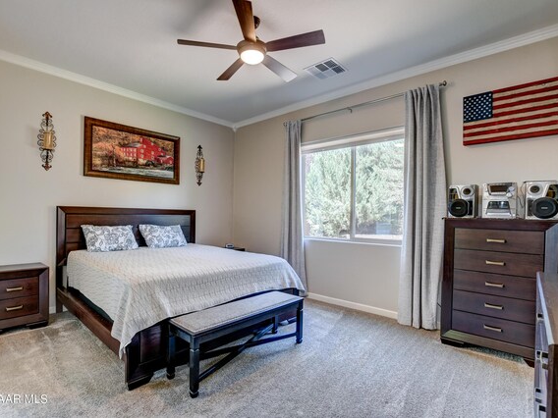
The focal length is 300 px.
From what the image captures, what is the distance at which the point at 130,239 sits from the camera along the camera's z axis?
12.2ft

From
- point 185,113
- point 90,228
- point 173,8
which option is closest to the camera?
point 173,8

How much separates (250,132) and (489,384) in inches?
177

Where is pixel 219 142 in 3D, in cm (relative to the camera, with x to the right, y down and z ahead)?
(-107, -119, 531)

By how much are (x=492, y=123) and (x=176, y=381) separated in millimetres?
3601

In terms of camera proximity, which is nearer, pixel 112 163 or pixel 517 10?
pixel 517 10

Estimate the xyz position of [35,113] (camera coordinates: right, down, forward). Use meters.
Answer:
(-2.80, -1.10, 3.31)

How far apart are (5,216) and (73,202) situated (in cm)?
66

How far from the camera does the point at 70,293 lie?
10.3ft

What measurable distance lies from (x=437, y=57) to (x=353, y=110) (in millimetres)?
1070

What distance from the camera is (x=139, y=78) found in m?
3.64

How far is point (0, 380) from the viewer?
6.69 ft

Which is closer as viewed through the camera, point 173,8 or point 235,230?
point 173,8

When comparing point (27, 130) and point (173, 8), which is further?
point (27, 130)

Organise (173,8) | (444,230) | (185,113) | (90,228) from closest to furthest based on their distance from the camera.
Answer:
(173,8)
(444,230)
(90,228)
(185,113)

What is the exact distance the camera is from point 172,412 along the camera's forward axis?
5.91 feet

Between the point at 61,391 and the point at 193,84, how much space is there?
3.45 m

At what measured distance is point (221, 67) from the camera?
339 centimetres

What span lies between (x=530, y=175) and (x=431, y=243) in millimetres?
1046

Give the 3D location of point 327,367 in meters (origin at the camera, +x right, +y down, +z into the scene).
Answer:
(0.38, 1.27, 2.42)

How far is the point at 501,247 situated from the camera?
264 centimetres

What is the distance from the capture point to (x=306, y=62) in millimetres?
3328

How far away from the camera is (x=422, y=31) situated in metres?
2.77
